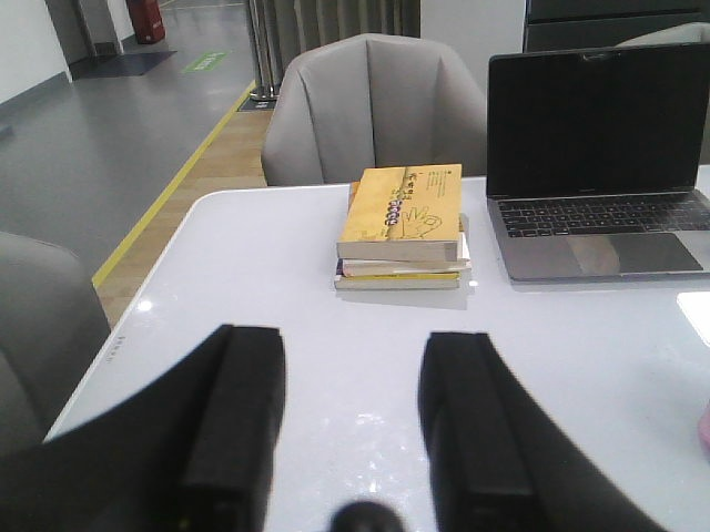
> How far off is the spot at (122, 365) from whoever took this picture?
60.1 centimeters
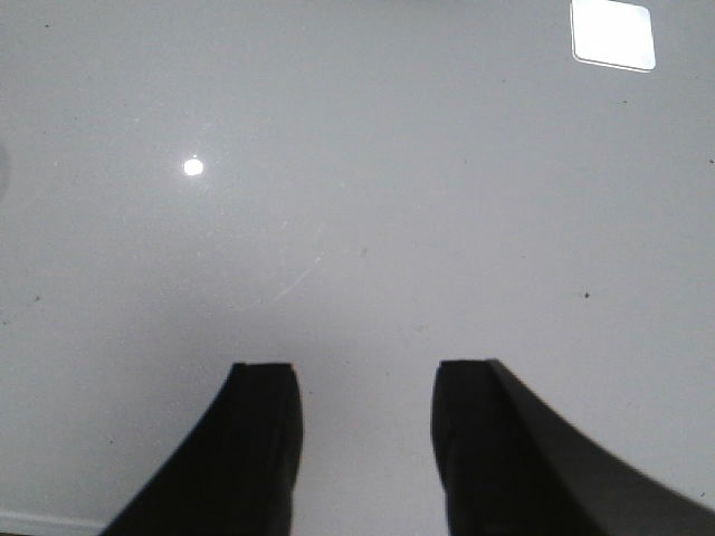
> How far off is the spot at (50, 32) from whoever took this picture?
40.9 centimeters
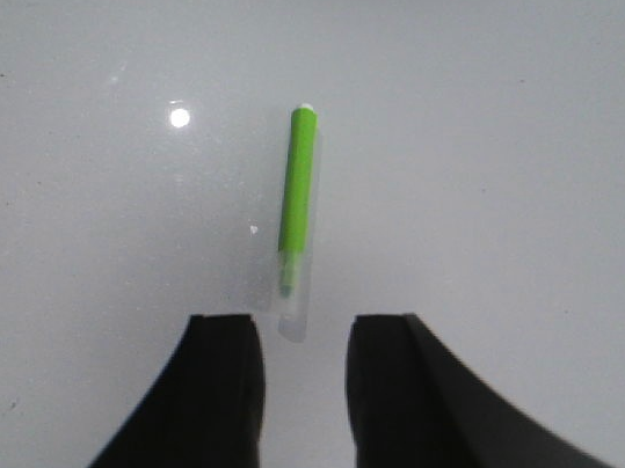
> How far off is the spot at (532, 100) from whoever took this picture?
37.2 centimeters
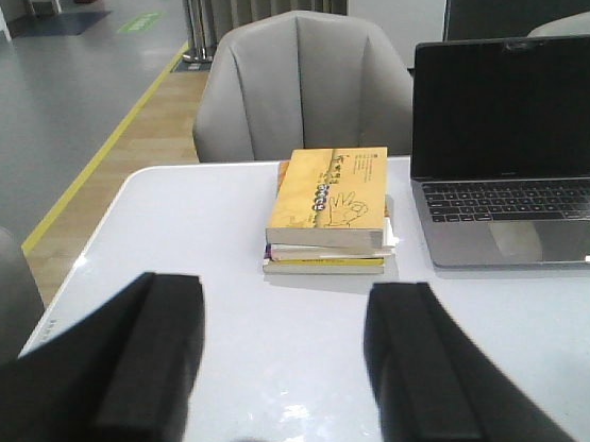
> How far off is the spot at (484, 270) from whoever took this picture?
65.4 centimeters
